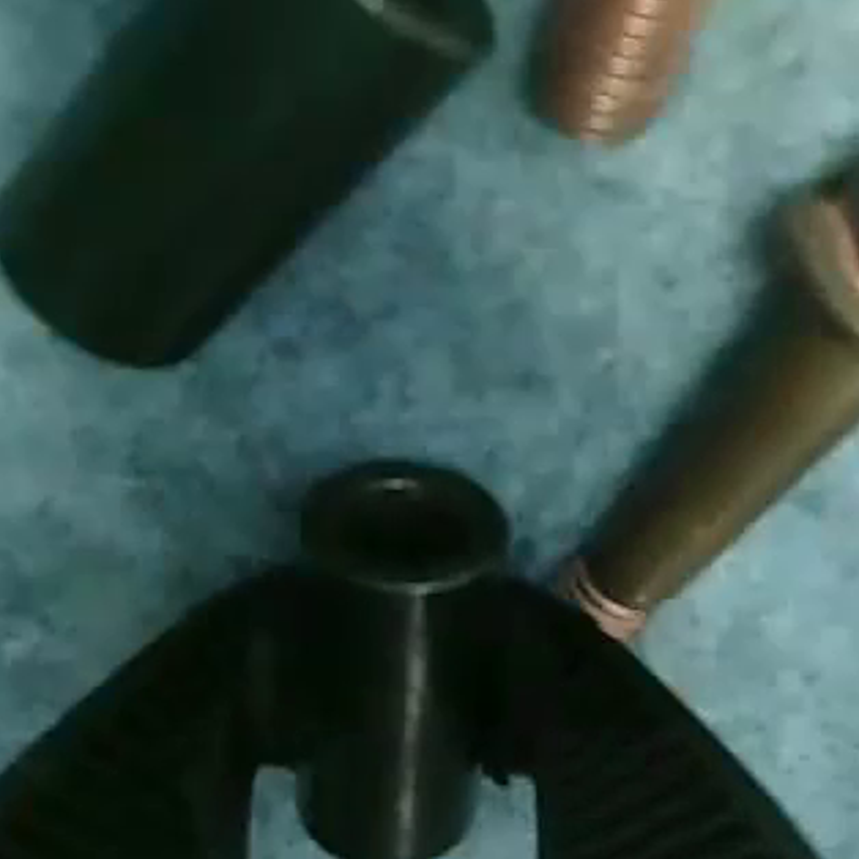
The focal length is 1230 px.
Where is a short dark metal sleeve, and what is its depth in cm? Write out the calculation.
Pixel: (313, 23)
Opposite edges: (136, 20), (327, 208)
Size in pixels = √((327 - 136)² + (208 - 20)²) = 268 px
Real size ≈ 1.6 cm
Depth = focal length · real size / size in pixels = 1230 · 1.6 / 268 = 7.3 cm
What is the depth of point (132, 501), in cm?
11.8
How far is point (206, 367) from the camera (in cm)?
10.7
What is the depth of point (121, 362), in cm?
8.9
